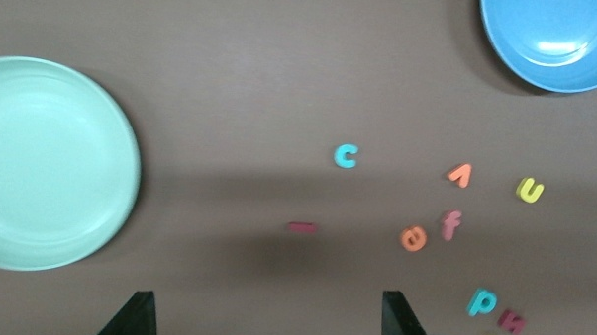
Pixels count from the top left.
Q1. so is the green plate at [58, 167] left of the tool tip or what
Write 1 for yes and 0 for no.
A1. 1

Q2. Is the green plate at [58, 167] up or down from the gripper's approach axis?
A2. up

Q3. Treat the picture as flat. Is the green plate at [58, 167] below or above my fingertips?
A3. above

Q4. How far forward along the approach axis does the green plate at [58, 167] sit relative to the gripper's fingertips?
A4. 21.1 cm

